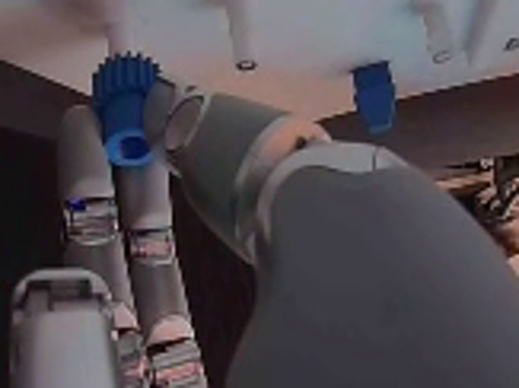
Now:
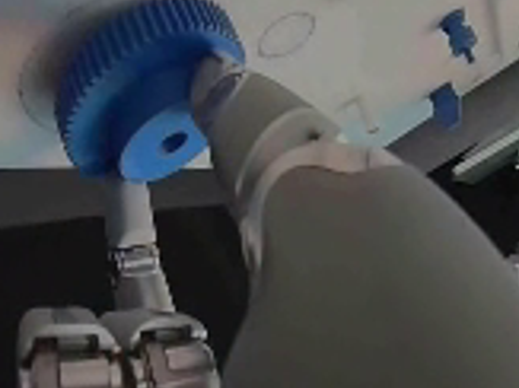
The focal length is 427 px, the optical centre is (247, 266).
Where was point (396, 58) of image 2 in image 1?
out of view
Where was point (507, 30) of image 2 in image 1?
out of view
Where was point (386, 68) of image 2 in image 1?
out of view
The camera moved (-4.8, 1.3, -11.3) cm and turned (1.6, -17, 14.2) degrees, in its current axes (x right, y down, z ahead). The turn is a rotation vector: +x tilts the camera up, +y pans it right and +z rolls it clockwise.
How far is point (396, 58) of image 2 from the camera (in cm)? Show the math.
In image 1: out of view, so can't triangulate
Depth ≈ 20.9 cm
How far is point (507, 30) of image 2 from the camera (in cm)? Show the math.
In image 1: out of view, so can't triangulate
Depth ≈ 20.9 cm
